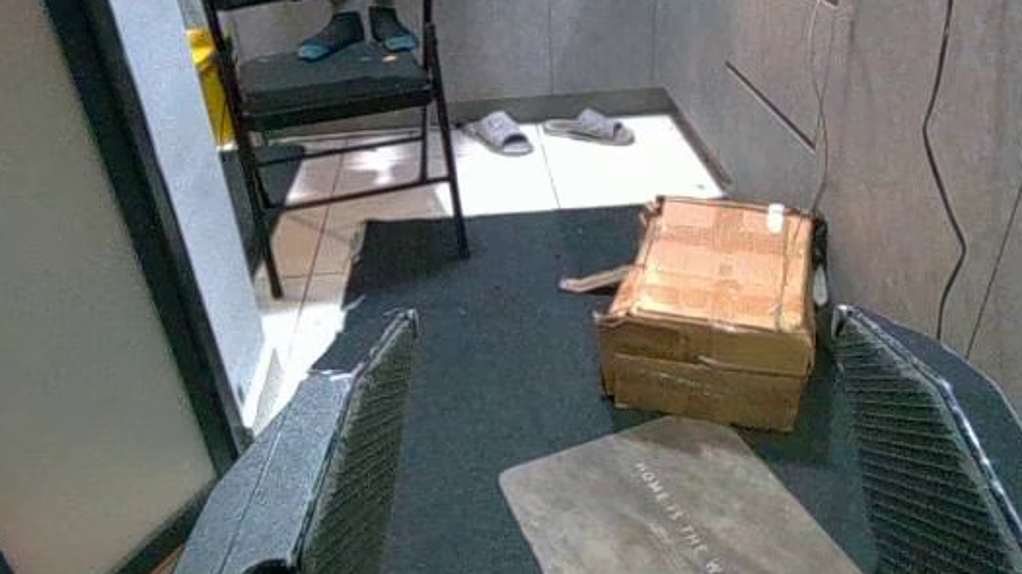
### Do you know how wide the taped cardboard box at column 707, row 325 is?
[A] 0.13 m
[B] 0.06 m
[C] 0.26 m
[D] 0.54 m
C

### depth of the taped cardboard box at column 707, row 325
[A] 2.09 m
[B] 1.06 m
B

